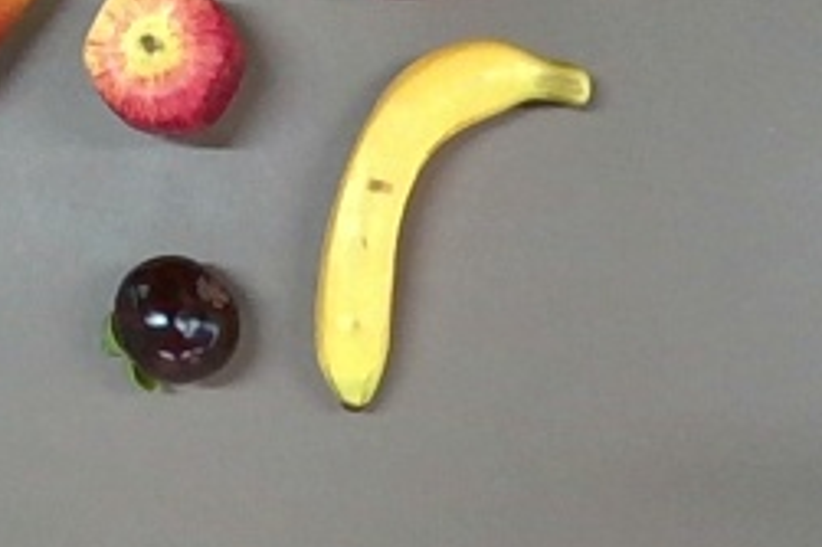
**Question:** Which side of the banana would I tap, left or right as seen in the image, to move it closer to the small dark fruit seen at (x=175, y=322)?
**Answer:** Right

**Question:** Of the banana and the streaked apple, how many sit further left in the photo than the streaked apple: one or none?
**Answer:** None

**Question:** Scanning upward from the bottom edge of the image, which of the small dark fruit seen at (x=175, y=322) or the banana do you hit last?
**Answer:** The banana

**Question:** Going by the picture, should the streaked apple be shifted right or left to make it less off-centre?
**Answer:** Right

